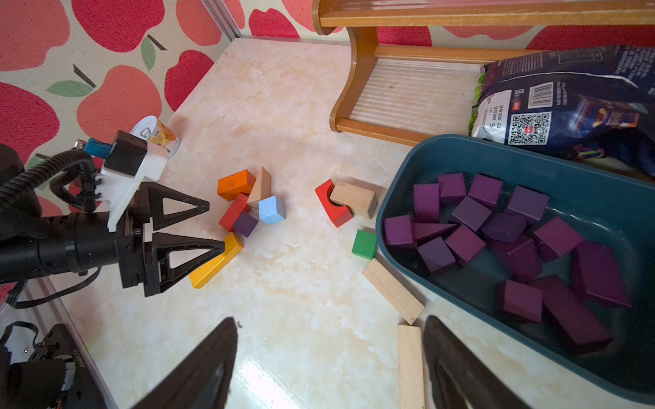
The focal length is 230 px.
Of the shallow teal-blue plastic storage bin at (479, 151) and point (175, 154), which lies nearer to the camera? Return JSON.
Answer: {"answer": "shallow teal-blue plastic storage bin at (479, 151)"}
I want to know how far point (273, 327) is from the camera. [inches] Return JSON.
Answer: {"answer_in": 12.4}
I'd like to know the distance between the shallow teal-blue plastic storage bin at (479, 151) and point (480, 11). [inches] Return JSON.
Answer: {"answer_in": 5.0}
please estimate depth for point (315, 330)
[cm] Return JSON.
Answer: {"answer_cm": 29.9}
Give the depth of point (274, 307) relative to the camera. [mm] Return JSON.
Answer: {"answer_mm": 326}
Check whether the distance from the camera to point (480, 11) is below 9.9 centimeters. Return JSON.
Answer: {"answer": false}
